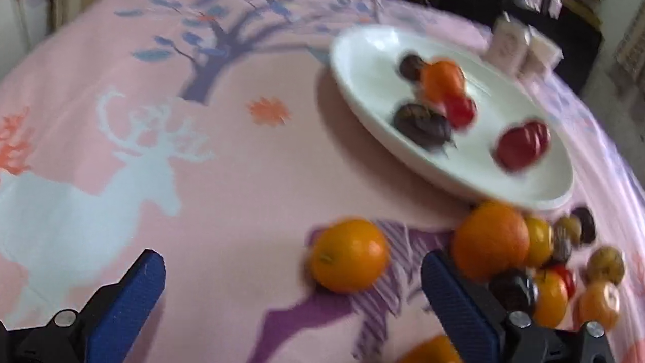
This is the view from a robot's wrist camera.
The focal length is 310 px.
If the big orange at (x=351, y=254) and the dark purple wrinkled fruit at (x=416, y=121) were slid sideways until both sat on one line of sight from the camera, which would be hidden behind the other, the dark purple wrinkled fruit at (x=416, y=121) or the big orange at (x=351, y=254)?
the dark purple wrinkled fruit
Would the dark purple wrinkled fruit at (x=416, y=121) need a longer hook than the big orange at (x=351, y=254) to pull it in to the camera?
yes
